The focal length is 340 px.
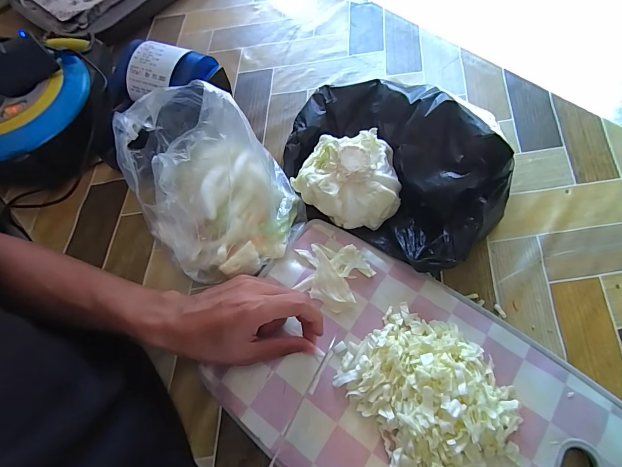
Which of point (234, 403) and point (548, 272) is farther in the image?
point (548, 272)

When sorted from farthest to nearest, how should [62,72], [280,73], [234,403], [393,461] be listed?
[280,73] > [62,72] > [234,403] > [393,461]

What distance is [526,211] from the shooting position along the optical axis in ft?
1.29

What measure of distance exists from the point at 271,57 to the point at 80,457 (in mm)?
518

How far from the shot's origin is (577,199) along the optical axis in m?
0.39

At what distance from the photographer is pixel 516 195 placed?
401mm

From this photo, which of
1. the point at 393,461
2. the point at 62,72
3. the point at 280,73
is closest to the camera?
the point at 393,461

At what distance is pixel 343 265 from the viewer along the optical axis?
1.146ft

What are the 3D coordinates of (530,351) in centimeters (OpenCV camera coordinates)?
(20.2, 10.8, 31.6)

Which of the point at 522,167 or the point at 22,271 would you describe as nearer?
the point at 22,271

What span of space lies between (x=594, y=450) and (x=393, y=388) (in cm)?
16.4

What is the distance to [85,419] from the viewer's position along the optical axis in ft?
0.77

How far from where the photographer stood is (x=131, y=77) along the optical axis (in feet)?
1.28

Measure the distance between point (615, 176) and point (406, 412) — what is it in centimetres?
37.1

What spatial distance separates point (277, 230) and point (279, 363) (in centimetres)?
13.5

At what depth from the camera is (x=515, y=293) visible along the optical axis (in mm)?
353

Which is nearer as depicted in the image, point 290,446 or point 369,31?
point 290,446

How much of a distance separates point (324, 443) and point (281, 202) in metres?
0.24

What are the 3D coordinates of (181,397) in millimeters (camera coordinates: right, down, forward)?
(-125, 158, 332)

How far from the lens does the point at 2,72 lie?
0.39 metres

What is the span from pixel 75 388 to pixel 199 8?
0.59 metres

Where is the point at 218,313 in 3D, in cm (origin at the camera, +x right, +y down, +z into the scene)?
(-7.6, 6.5, 28.1)

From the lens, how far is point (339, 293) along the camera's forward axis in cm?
34.3
